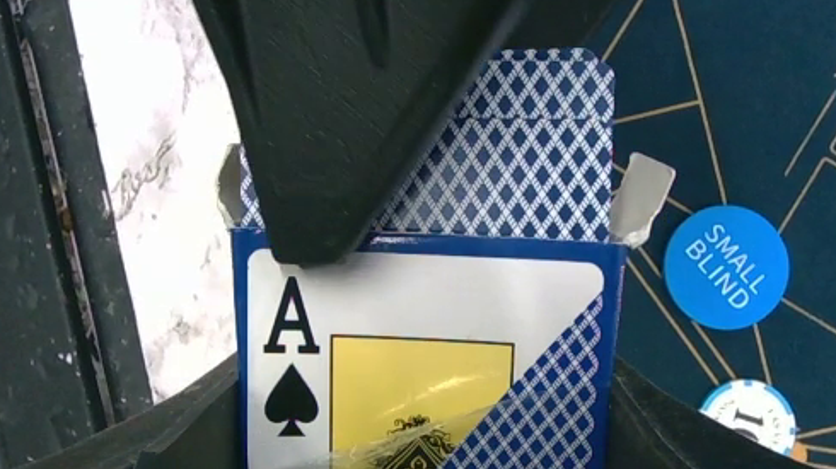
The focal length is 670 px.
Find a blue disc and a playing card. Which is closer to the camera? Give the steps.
Blue disc: pixel (727, 260), depth ≈ 26.9 cm
Playing card: pixel (423, 328), depth ≈ 11.2 cm
Comparison: 11.2 < 26.9
Answer: playing card
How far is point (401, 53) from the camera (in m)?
0.085
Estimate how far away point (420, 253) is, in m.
0.110
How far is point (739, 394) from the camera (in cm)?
27.0
